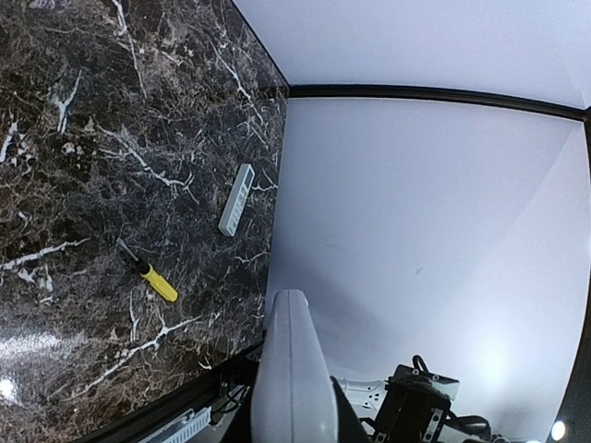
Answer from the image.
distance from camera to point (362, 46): 66.4 cm
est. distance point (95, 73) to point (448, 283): 85.5 cm
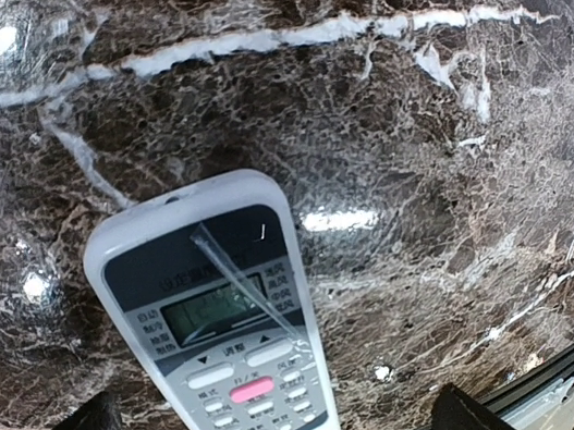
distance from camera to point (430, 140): 11.9 cm
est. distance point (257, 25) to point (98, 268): 7.1 cm
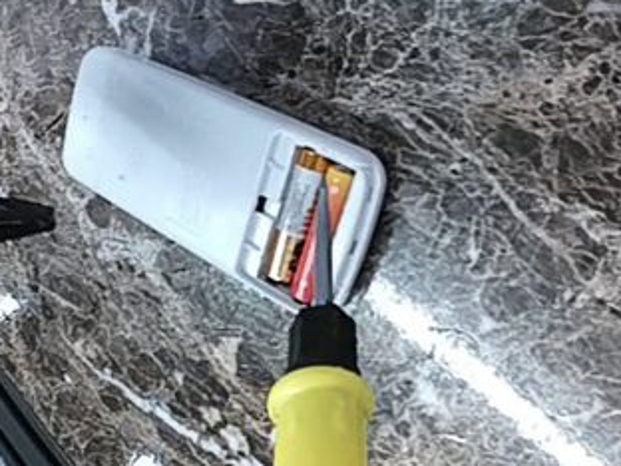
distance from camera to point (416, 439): 20.7 cm
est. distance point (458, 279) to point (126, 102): 13.1 cm
